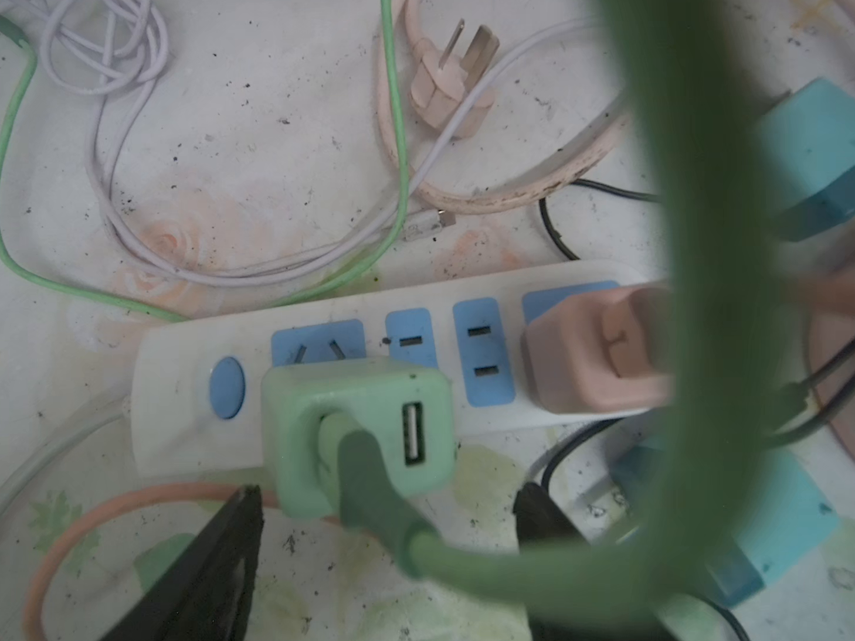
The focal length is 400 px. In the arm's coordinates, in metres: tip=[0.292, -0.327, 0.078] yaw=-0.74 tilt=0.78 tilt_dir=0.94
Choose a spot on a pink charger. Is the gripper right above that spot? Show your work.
Pink charger: pixel (579, 360)
Where the gripper would land: (404, 476)
Offset right in the image ≈ 0.045 m
Offset up in the image ≈ 0.031 m
Image right, in the arm's axes = (cos(yaw), sin(yaw)) = (cos(-0.74), sin(-0.74)) = (0.738, -0.674)
Image up, in the arm's axes = (-sin(yaw), cos(yaw)) = (0.674, 0.738)
Move = offset right × image right + offset up × image up = 0.045 × (0.738, -0.674) + 0.031 × (0.674, 0.738) = (0.054, -0.007) m
New position = tip + move = (0.292, -0.327) + (0.054, -0.007) = (0.346, -0.334) m
Distance to move = √(0.054² + (-0.007)²) = 0.054 m
Lined up (within 0.02 m)? 0.054 ≥ 0.02, so no
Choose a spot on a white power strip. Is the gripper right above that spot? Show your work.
White power strip: pixel (170, 372)
Where the gripper would land: (404, 476)
Offset right in the image ≈ -0.083 m
Offset up in the image ≈ 0.036 m
Image right, in the arm's axes = (cos(yaw), sin(yaw)) = (cos(-0.74), sin(-0.74)) = (0.738, -0.674)
Image up, in the arm's axes = (-sin(yaw), cos(yaw)) = (0.674, 0.738)
Move = offset right × image right + offset up × image up = -0.083 × (0.738, -0.674) + 0.036 × (0.674, 0.738) = (-0.037, 0.083) m
New position = tip + move = (0.292, -0.327) + (-0.037, 0.083) = (0.255, -0.244) m
Distance to move = √((-0.037)² + 0.083²) = 0.091 m
Lined up (within 0.02 m)? 0.091 ≥ 0.02, so no
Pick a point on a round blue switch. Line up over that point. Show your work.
Round blue switch: pixel (227, 387)
Where the gripper would land: (404, 476)
Offset right in the image ≈ -0.062 m
Offset up in the image ≈ 0.030 m
Image right, in the arm's axes = (cos(yaw), sin(yaw)) = (cos(-0.74), sin(-0.74)) = (0.738, -0.674)
Image up, in the arm's axes = (-sin(yaw), cos(yaw)) = (0.674, 0.738)
Move = offset right × image right + offset up × image up = -0.062 × (0.738, -0.674) + 0.030 × (0.674, 0.738) = (-0.026, 0.064) m
New position = tip + move = (0.292, -0.327) + (-0.026, 0.064) = (0.266, -0.263) m
Distance to move = √((-0.026)² + 0.064²) = 0.069 m
Lined up before moving (within 0.02 m)? 0.069 ≥ 0.02, so no
